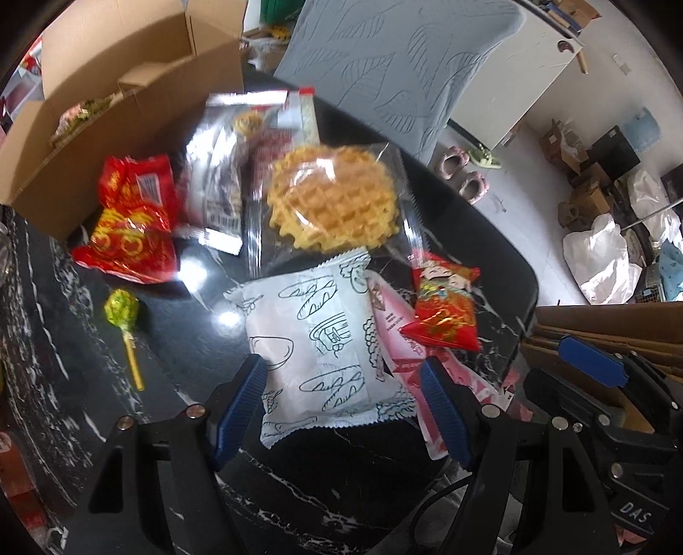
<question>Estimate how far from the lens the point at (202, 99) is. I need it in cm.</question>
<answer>Approx. 15.0cm.</answer>
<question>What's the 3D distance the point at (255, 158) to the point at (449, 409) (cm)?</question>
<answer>Approx. 19.8cm.</answer>
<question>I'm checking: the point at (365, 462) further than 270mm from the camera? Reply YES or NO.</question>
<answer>NO.</answer>
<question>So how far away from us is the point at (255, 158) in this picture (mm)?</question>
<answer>Approx. 174mm.</answer>
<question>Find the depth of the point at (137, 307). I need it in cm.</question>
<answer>Approx. 14.1cm.</answer>
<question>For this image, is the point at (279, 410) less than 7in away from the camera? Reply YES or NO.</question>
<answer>YES.</answer>
